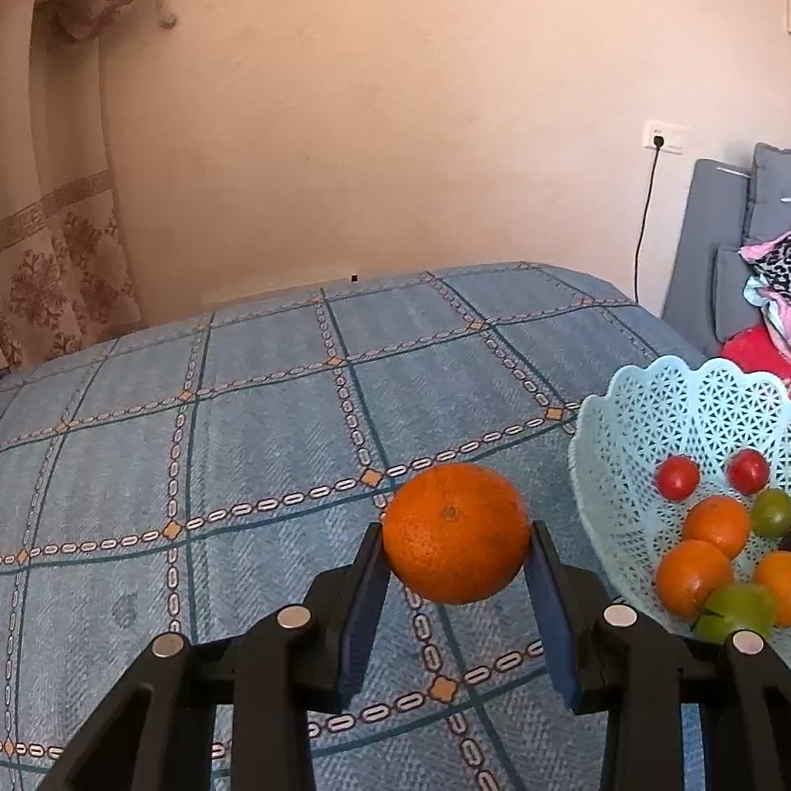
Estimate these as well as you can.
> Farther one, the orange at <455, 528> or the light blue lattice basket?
The light blue lattice basket, it's more distant.
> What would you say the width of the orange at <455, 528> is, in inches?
The orange at <455, 528>: about 1.5 inches.
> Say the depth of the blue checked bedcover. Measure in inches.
Roughly 8.9 inches from the viewpoint.
